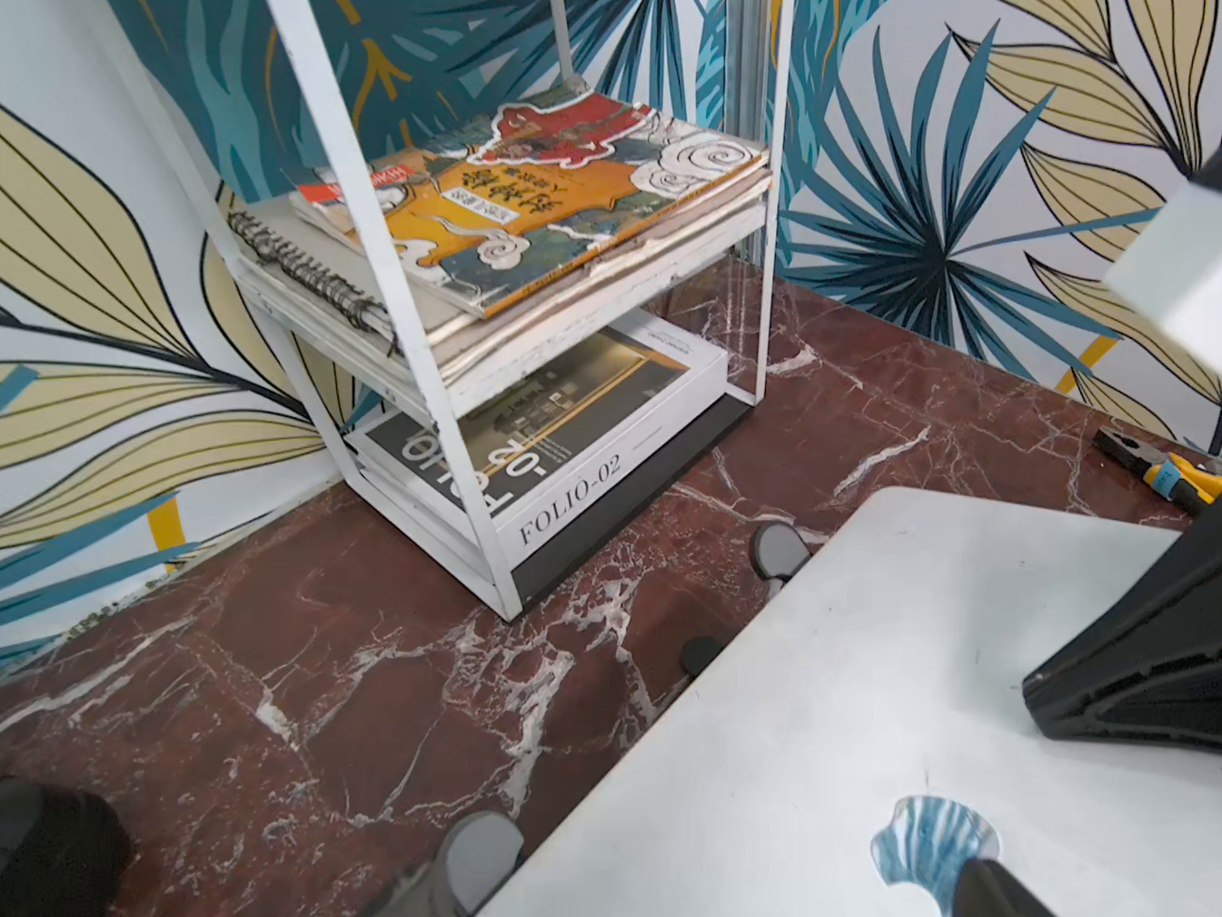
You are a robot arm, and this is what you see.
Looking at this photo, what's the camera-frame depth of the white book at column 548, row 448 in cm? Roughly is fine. 47 cm
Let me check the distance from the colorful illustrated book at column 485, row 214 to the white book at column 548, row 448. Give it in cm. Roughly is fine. 16 cm
